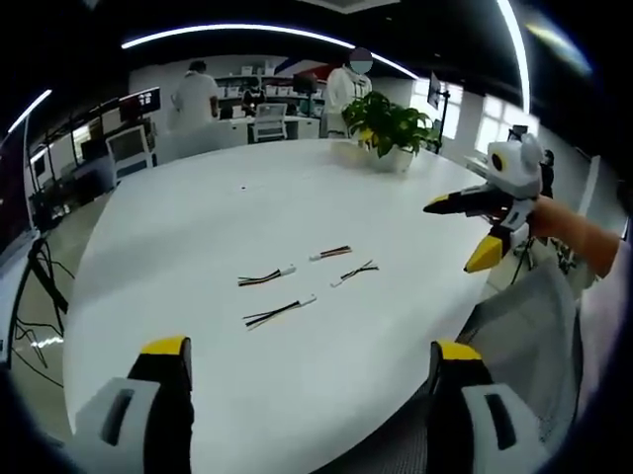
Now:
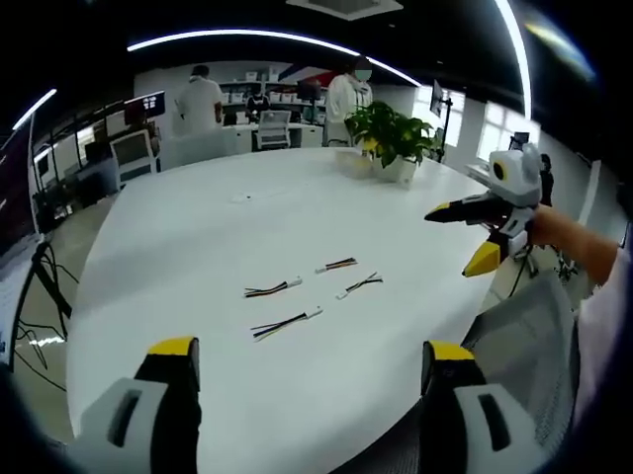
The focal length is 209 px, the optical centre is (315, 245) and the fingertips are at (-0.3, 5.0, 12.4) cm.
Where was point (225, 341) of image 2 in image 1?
[217, 331]
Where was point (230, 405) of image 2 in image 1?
[223, 396]
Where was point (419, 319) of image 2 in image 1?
[417, 311]
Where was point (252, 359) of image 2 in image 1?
[244, 349]
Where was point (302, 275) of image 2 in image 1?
[296, 263]
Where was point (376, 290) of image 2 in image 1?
[372, 278]
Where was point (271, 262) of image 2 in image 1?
[265, 250]
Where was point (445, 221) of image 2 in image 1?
[444, 213]
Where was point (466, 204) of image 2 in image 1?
[465, 196]
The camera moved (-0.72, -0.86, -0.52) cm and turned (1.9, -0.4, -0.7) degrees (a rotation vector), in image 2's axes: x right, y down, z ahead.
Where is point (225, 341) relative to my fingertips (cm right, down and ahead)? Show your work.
Same point in image 1: (217, 331)
Lens distortion: too large to triangulate
Depth by eye ~ 22.9 cm
Right of the camera ~ -11.5 cm
Down from the camera ~ 12.2 cm
From the fingertips = (right, down, depth) - fingertips = (-11.5, 12.2, 22.9) - (-0.3, 5.0, 12.4) = (-11.2, 7.2, 10.5) cm
Would closing now pinch that exact spot? no
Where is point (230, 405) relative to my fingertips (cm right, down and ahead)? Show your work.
Same point in image 1: (223, 396)
Lens distortion: too large to triangulate
Depth by eye ~ 16.3 cm
Right of the camera ~ -9.1 cm
Down from the camera ~ 17.4 cm
From the fingertips = (right, down, depth) - fingertips = (-9.1, 17.4, 16.3) - (-0.3, 5.0, 12.4) = (-8.8, 12.4, 3.9) cm
Would closing now pinch that exact spot? no
